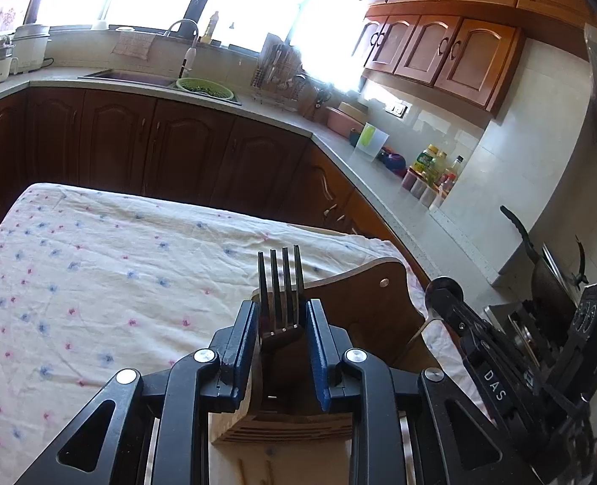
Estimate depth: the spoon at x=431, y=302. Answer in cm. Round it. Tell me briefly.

Looks like 19 cm.

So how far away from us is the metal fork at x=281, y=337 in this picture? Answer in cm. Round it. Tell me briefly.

Approximately 13 cm.

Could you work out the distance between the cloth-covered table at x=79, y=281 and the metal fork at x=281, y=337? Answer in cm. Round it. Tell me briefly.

Approximately 25 cm.

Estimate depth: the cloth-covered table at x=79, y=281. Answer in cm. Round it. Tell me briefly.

Depth: 21 cm.

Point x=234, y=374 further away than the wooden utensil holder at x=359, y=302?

no

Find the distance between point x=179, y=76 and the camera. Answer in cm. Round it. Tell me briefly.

Approximately 112 cm.

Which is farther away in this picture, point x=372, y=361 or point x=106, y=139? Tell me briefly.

I think point x=106, y=139.

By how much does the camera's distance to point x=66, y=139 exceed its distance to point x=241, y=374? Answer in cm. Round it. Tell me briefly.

Point x=66, y=139 is 68 cm farther back.

